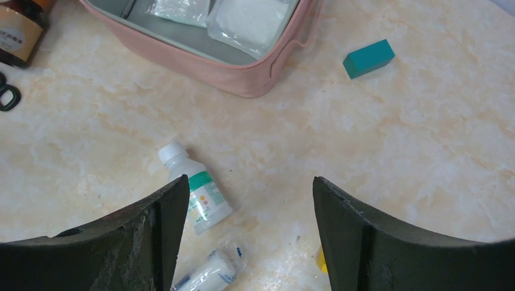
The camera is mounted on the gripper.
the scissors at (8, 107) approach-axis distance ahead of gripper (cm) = 17.0
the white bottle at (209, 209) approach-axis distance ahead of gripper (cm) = 4.3
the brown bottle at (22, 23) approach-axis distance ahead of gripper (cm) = 23.5
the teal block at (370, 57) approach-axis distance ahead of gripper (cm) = 19.8
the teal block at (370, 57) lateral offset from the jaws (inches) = right by 5.4
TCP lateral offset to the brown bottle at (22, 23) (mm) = left by 278
